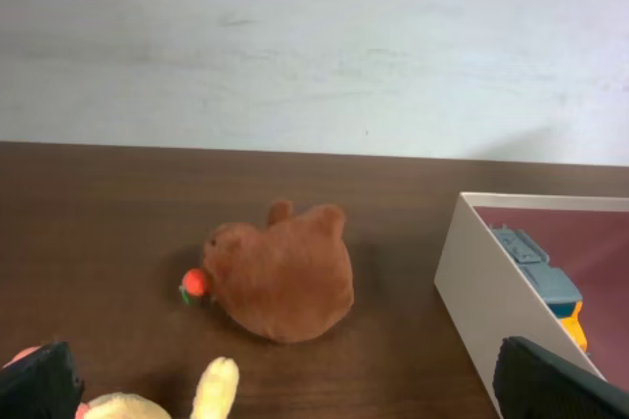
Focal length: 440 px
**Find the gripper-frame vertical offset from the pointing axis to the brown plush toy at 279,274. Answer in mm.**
99 millimeters down.

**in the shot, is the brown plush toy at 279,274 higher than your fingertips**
Yes.

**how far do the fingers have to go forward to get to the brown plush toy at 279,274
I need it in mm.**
Roughly 176 millimeters.

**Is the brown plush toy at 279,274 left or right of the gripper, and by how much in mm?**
7 millimeters left.

